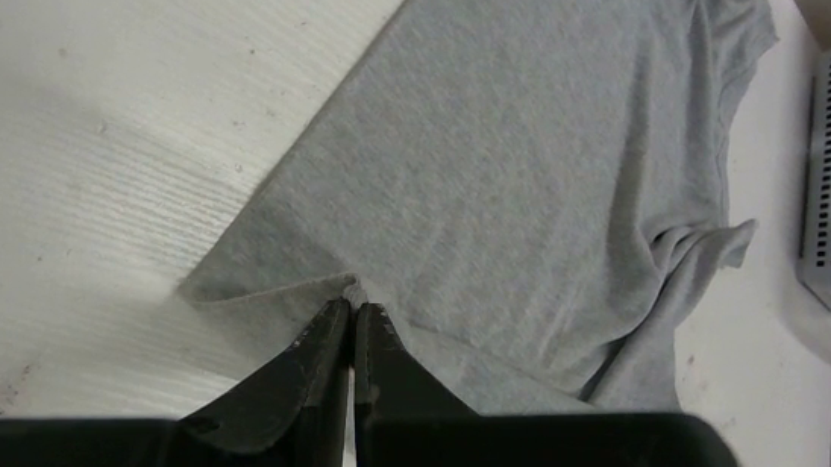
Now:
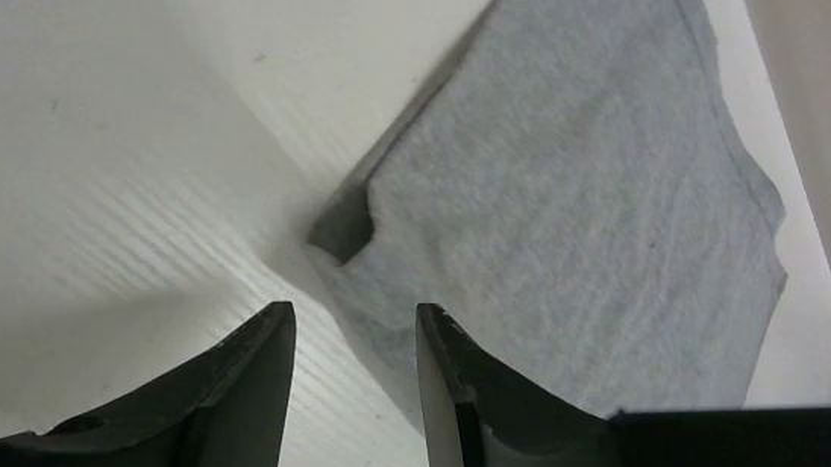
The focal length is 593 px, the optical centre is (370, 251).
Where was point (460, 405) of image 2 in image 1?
on the gripper
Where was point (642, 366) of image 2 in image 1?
[540, 58]
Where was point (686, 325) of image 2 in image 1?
[585, 13]
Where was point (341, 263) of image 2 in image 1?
moved
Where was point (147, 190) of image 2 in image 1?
out of view
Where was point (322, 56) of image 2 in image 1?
out of view
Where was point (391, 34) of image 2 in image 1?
out of view
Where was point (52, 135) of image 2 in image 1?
out of view
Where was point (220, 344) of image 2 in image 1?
on the gripper
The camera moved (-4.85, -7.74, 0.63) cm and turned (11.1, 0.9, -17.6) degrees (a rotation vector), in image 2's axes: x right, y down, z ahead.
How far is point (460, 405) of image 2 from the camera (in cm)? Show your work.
In image 1: it moves with the camera, so can't triangulate
Depth ≈ 8.1 cm
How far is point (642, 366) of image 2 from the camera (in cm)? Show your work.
In image 1: (540, 58)
Lens distortion: small
Without the rotation = (540, 58) rotated by (-11.1, -0.9, 17.6) degrees = (556, 234)
Disparity in y = 234 - 366 = -132 px
Pixels from centre = 234 - 251 = -17 px
Depth = (focal length × move down - pixels from centre × move ahead) / disparity = (593 × (-7.74) - (-17) × 0.63) / (-132) = (-4589.82 - (-10.71)) / (-132) = -4579.11 / (-132) = 34.7 cm
